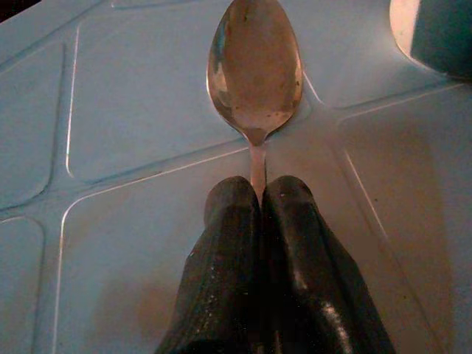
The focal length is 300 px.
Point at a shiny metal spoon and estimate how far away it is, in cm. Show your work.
Position in the image: (256, 69)
Edge pixels: (211, 101), (300, 101)
Apparent size = 300 − 211 = 89 px
Physical size ≈ 3.7 cm
Depth = focal length × physical size / apparent size = 300 × 3.7 / 89 = 12.5 cm
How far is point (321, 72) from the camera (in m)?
0.120
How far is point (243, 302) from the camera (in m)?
0.058
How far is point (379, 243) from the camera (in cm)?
9.4
